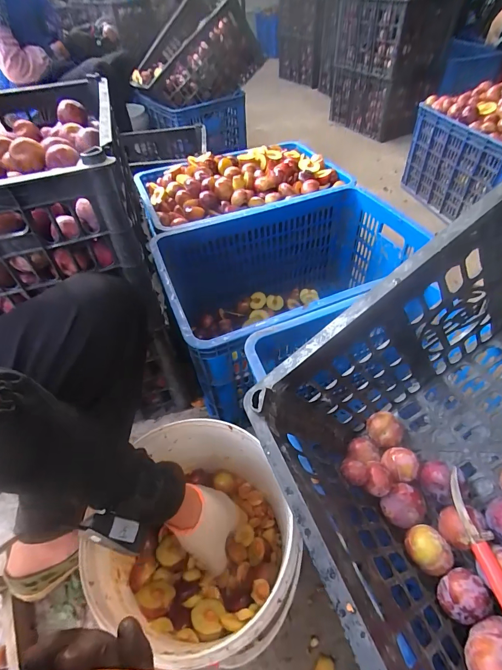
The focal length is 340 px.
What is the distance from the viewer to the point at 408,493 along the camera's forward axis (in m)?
0.433

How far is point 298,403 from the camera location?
1.286 feet

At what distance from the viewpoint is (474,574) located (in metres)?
0.367

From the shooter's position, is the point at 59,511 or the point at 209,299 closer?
the point at 59,511

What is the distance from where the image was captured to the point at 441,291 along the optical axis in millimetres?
363

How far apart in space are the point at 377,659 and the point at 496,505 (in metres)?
0.251

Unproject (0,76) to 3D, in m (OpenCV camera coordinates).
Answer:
(-0.849, -0.877, 1.150)

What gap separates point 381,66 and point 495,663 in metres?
2.080

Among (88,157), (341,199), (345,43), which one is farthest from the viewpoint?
(345,43)

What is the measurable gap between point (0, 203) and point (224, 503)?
482 millimetres

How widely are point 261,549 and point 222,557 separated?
0.237ft

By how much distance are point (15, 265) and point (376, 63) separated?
1.917m

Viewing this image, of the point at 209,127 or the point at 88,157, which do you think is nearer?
the point at 88,157

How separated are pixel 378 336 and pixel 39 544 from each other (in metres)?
0.567

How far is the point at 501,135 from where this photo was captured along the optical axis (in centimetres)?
101.0

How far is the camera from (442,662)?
0.955 ft

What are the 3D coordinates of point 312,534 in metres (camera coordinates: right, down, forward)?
(0.050, 0.163, 0.277)

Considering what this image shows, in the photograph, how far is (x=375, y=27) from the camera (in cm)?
158.8

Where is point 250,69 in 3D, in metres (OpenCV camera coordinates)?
(-0.001, -1.063, 1.357)

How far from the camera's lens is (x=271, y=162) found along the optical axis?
932 millimetres

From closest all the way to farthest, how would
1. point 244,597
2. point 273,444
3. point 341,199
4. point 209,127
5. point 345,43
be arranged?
point 273,444 → point 244,597 → point 341,199 → point 209,127 → point 345,43

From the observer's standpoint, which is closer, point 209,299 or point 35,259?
point 35,259

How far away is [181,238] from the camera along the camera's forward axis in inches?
29.82
